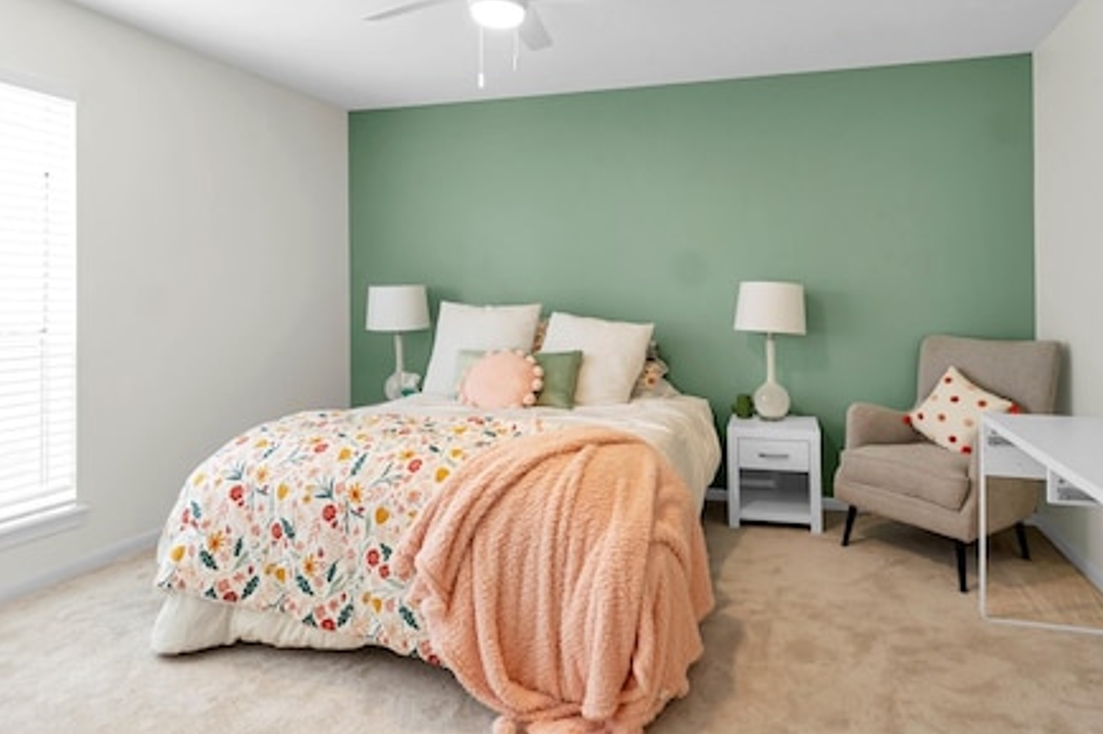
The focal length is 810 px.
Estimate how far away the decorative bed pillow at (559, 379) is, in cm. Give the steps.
Opposite edges: (559, 351), (559, 408)
Physical size ≈ 28.9 cm
Size in the image = 408 - 351 = 57 px
Distance = focal length × physical size / size in the image = 810 × 28.9 / 57 = 410.7 cm
